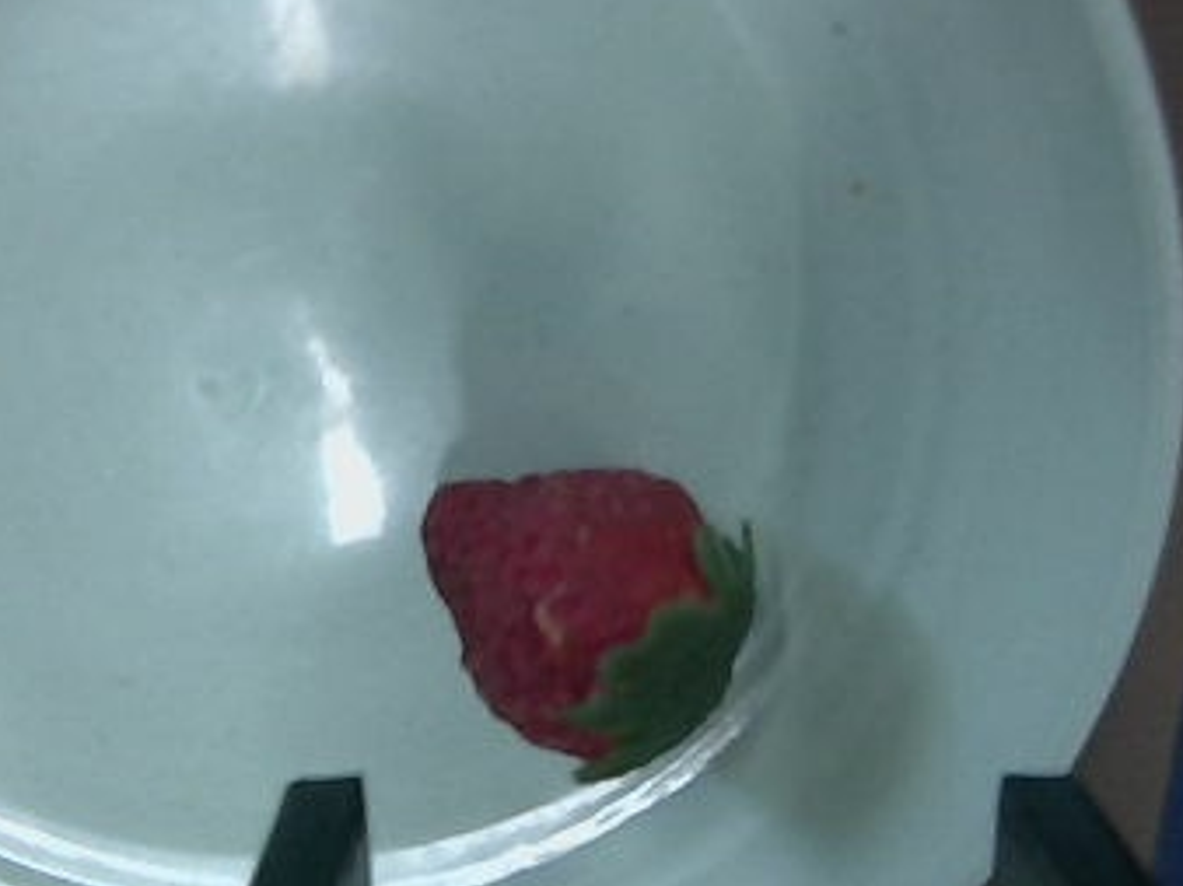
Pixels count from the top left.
Edge to edge, how wide is the strawberry at (x=596, y=600)?
Answer: 3.1 centimetres.
How far off is the plate at (x=68, y=117) from whoever took this picture?
Answer: 16.4 centimetres.
How far into the scene is the strawberry at (x=596, y=600), counting from the camera?
Answer: 16.6 centimetres.
